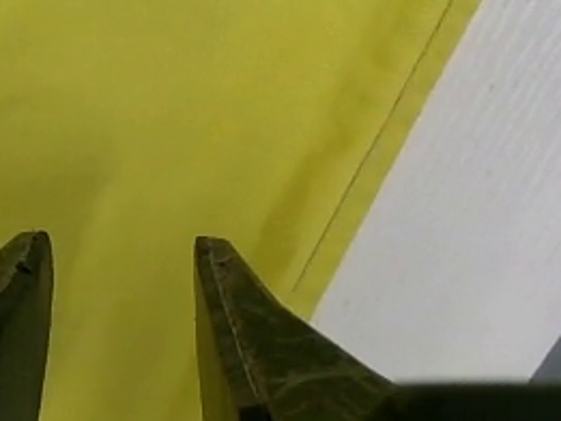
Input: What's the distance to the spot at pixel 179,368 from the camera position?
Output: The spot at pixel 179,368 sits about 22.2 cm away.
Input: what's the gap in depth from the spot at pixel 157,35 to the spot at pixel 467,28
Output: The spot at pixel 467,28 is farther by 2.8 cm.
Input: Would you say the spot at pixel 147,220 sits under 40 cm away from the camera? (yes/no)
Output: yes
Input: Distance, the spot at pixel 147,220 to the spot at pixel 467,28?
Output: Somewhere around 9.1 cm.
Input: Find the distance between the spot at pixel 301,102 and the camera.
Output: I'd say 20.1 cm.
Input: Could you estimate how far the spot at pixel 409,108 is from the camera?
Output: The spot at pixel 409,108 sits about 21.4 cm away.
